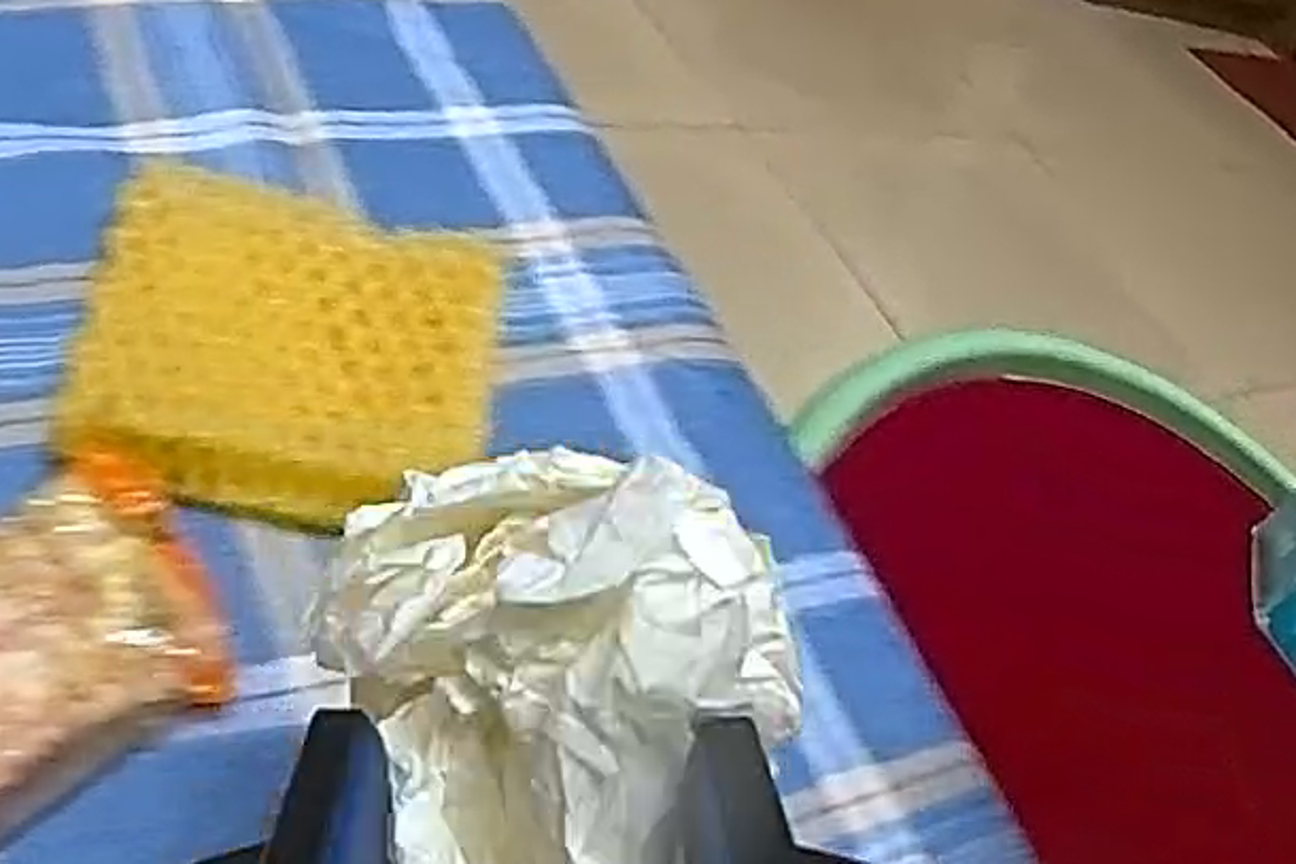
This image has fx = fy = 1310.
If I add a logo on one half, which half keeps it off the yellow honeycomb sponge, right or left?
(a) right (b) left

(a)

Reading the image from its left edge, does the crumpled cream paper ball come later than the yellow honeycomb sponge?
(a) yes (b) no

(a)

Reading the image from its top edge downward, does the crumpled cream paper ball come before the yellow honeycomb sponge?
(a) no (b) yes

(a)

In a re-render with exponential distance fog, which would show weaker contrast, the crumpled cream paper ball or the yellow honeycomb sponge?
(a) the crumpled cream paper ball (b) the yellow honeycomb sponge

(b)

